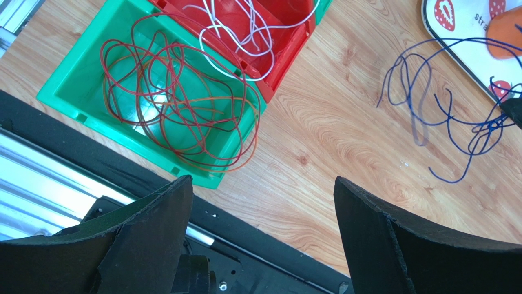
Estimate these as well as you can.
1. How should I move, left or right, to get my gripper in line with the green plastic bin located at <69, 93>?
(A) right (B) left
B
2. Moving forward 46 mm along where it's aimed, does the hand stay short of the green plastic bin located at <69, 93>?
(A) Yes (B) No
A
